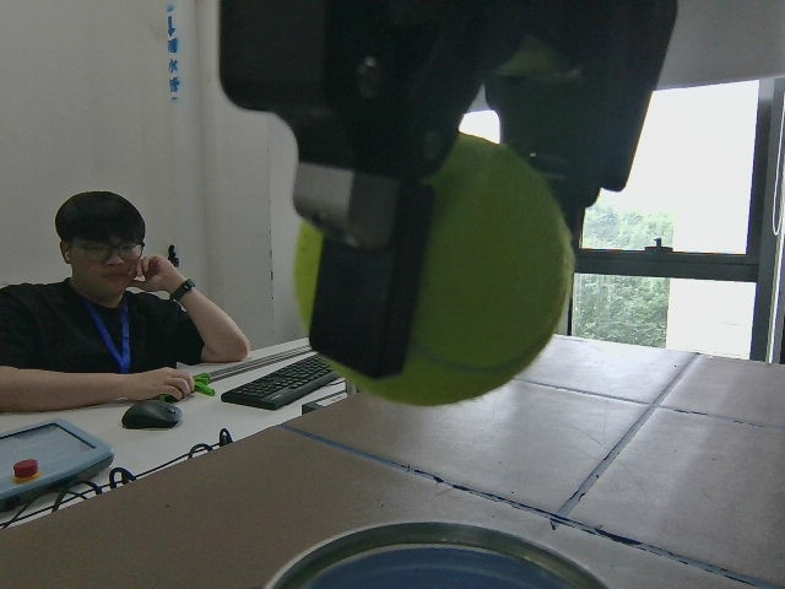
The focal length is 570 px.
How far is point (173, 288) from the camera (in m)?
1.431
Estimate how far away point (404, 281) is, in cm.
17.9
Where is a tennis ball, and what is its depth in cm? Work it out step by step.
Pixel: (497, 264)
Edges: (416, 404), (533, 170)
Size in pixels = √((533 − 416)² + (404 − 170)²) = 262 px
Real size ≈ 9.5 cm
Distance = focal length × real size ÷ size in pixels = 570 × 9.5 ÷ 262 = 20.7 cm
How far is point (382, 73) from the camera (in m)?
0.147
